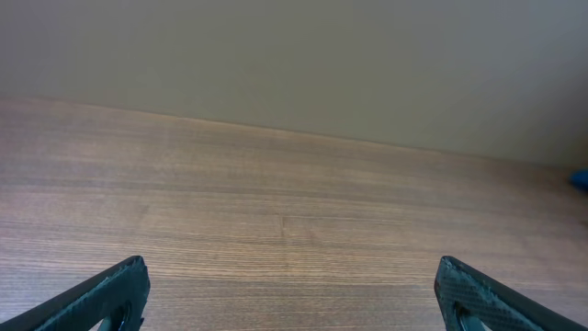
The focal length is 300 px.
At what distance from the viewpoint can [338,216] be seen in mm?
413

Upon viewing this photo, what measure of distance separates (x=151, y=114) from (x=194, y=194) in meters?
0.27

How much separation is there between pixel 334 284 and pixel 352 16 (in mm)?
445

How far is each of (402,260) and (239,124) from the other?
1.311 feet

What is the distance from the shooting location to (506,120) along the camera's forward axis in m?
0.69

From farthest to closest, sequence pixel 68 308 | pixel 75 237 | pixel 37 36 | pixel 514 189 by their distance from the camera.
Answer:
pixel 514 189, pixel 37 36, pixel 75 237, pixel 68 308

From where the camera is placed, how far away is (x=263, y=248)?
13.21 inches

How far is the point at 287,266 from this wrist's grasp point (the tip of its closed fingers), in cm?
23.7

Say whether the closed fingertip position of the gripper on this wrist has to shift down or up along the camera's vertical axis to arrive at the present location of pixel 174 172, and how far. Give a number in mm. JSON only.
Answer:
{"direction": "up", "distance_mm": 25}

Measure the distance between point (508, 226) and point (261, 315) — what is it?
1.430ft

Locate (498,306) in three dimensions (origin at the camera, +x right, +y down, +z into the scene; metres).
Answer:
(0.046, 0.032, 0.067)

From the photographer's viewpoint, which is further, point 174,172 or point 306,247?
point 174,172

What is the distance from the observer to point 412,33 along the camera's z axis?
0.55m

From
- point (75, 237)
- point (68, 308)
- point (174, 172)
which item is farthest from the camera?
point (174, 172)

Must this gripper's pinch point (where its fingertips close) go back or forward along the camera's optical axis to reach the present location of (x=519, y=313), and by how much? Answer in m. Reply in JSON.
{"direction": "back", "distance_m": 0.034}

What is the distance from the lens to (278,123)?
62.1 cm

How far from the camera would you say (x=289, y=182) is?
0.46 metres

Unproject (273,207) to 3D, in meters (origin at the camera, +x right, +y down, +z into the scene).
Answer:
(-0.029, 0.056, 0.403)

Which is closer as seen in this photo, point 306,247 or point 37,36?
point 306,247

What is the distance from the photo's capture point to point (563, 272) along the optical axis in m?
0.41

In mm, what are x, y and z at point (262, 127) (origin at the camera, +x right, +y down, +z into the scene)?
(-68, -80, 620)

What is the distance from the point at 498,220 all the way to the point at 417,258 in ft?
0.73

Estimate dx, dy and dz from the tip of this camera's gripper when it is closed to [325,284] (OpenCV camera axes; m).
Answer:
(0.033, 0.090, 0.215)

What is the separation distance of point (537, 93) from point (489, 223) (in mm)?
386

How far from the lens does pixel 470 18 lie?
0.55 meters

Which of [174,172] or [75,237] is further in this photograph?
[174,172]

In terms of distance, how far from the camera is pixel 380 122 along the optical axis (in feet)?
2.13
